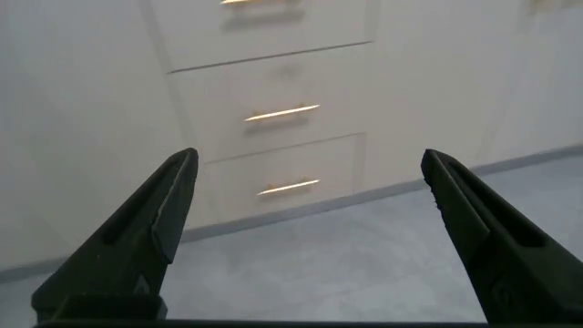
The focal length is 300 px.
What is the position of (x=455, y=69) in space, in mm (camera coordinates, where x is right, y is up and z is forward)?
(394, 228, 711)

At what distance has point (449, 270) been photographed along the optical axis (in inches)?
32.48

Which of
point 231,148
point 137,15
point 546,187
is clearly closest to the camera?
point 137,15

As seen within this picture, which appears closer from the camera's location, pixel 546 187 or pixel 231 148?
pixel 231 148

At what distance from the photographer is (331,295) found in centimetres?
77.8

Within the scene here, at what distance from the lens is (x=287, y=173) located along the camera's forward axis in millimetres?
784

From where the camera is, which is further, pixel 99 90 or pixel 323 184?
pixel 323 184

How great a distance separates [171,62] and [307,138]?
0.341 meters

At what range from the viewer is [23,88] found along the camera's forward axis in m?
0.523

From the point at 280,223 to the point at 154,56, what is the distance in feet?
1.946

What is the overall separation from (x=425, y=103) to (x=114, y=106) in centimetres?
70.8

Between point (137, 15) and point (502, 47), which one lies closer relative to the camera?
point (137, 15)

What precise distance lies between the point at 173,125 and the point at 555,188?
1255mm

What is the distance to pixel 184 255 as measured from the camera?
86.9cm

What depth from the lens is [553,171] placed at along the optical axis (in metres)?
1.087

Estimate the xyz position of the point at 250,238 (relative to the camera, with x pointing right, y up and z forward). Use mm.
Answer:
(-123, -224, 905)

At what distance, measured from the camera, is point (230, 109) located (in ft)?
2.085

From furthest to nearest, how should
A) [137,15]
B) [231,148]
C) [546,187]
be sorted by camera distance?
[546,187], [231,148], [137,15]

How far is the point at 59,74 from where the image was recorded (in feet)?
1.710

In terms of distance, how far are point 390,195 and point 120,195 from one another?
0.799 meters

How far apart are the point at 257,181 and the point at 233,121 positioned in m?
0.189

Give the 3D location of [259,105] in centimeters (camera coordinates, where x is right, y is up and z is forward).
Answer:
(-6.8, 12.8, 64.3)

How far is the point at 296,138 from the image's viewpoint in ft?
2.367
